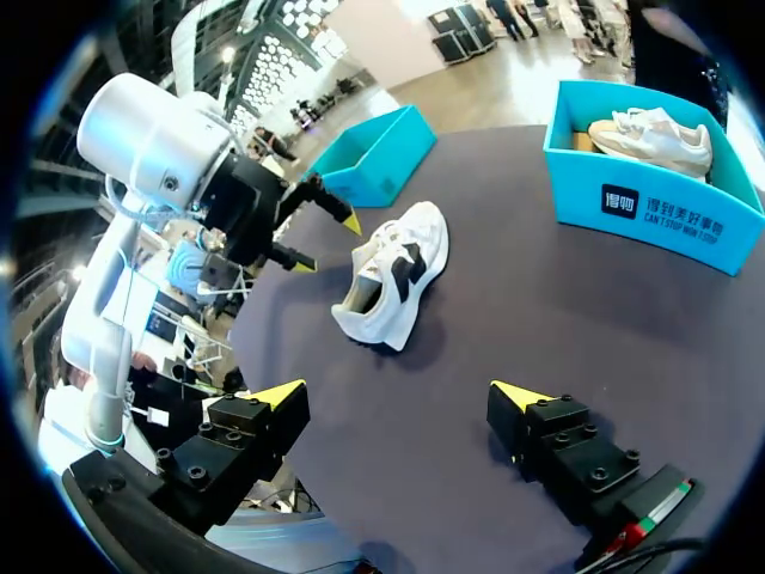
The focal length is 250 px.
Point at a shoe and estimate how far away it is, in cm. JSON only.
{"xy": [404, 256], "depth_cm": 39.2}
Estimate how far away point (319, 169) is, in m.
0.798
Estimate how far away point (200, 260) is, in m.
2.306
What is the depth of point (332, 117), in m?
4.994
